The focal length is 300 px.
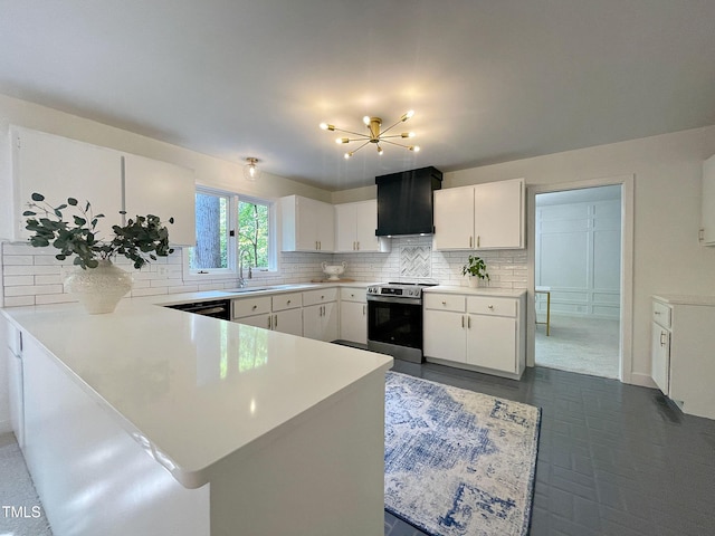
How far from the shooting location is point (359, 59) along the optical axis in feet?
5.75

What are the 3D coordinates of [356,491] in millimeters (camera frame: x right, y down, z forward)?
(-2, 612, 833)

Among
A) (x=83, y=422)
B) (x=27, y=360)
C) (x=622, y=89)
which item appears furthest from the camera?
(x=622, y=89)

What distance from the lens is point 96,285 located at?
163 centimetres

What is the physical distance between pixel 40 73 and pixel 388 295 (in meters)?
3.39

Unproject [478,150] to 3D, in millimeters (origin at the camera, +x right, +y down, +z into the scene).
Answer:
(1273, -1238, 3203)

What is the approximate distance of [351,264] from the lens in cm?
495

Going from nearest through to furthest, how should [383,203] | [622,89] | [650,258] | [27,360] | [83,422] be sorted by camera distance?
[83,422], [27,360], [622,89], [650,258], [383,203]

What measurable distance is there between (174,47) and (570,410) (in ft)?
12.1

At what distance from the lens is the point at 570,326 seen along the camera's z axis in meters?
5.53

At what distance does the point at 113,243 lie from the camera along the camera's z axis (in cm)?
164

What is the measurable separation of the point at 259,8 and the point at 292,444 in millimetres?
1776

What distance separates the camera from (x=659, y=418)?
2348 millimetres

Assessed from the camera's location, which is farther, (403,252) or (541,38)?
(403,252)

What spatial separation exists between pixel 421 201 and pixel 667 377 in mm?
2780

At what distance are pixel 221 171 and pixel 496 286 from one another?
3496mm

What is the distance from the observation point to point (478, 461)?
185cm

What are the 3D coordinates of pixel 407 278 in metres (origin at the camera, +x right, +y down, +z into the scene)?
(0.71, 0.15, 4.36)

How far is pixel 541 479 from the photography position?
5.62 ft

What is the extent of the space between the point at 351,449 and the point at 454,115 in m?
2.49

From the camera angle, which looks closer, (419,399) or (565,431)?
(565,431)

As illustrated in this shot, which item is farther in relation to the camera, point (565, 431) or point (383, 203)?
point (383, 203)

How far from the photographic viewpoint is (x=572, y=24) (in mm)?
1498
